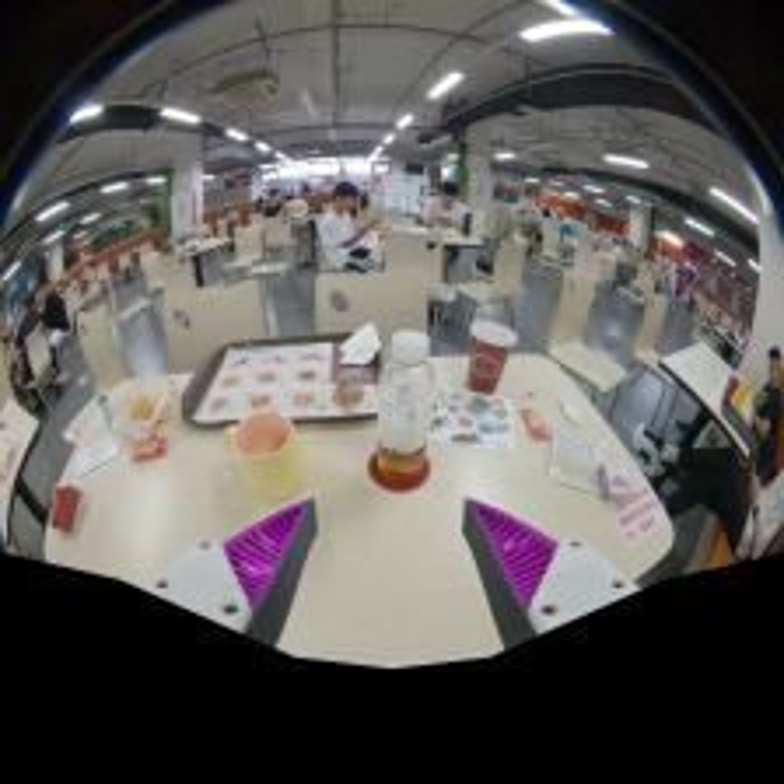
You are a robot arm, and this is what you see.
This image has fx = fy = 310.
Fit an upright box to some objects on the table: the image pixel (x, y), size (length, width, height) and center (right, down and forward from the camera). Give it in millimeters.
- yellow mug: [267, 453]; [97, 92, 88]; [-168, 91, 384] mm

